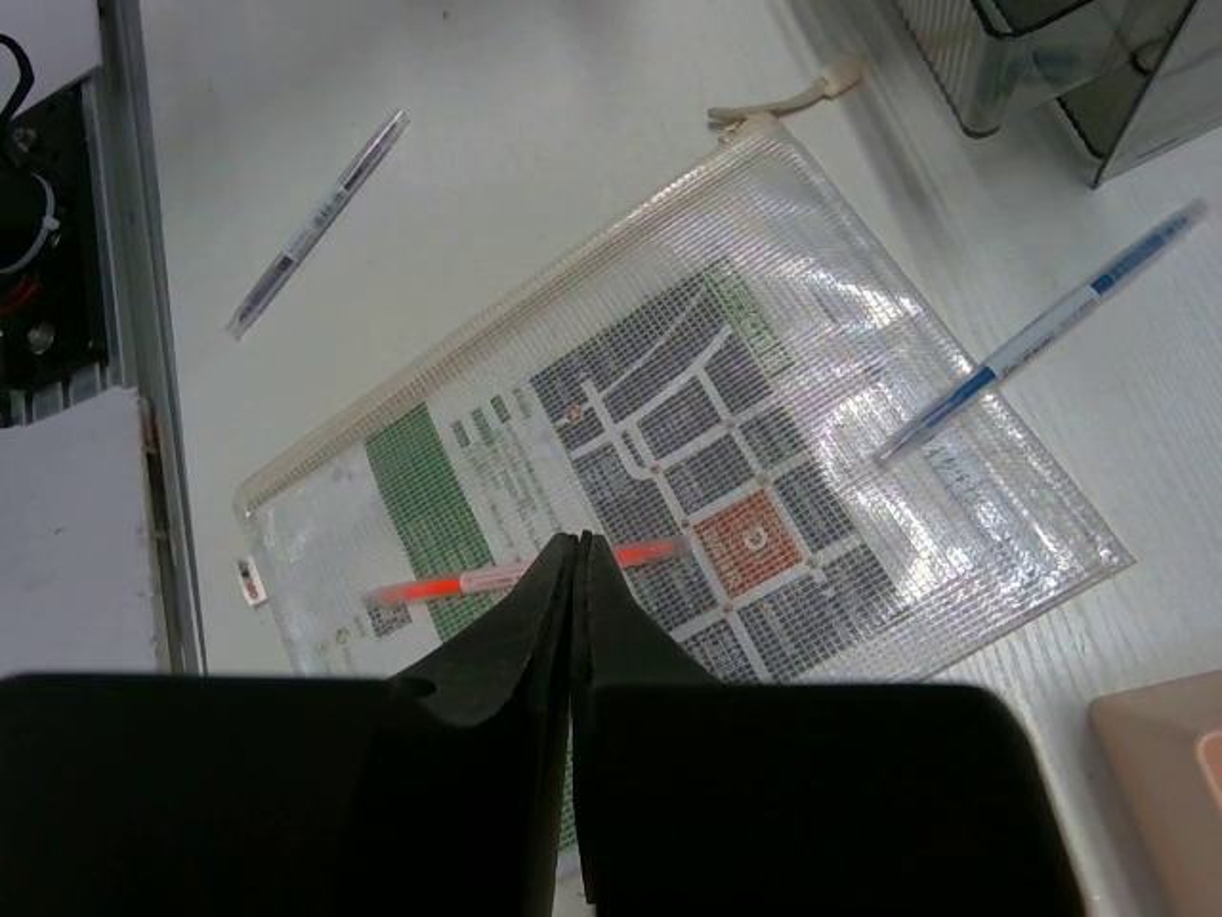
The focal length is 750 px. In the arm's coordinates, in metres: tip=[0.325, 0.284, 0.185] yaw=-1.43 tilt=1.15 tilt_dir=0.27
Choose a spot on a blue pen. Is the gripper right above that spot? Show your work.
Blue pen: pixel (1033, 335)
Spot straight below the gripper: (708, 608)
Error right in the image ≈ 0.128 m
Error up in the image ≈ 0.099 m
Image right, in the arm's axes = (cos(yaw), sin(yaw)) = (cos(-1.43), sin(-1.43)) = (0.140, -0.990)
Image up, in the arm's axes = (-sin(yaw), cos(yaw)) = (0.990, 0.140)
Move = error right × image right + error up × image up = 0.128 × (0.140, -0.990) + 0.099 × (0.990, 0.140) = (0.116, -0.113) m
Target = tip + move = (0.325, 0.284) + (0.116, -0.113) = (0.441, 0.171) m
Length of the move = √(0.116² + (-0.113)²) = 0.162 m
Lined up (within 0.02 m)? 0.162 ≥ 0.02, so no
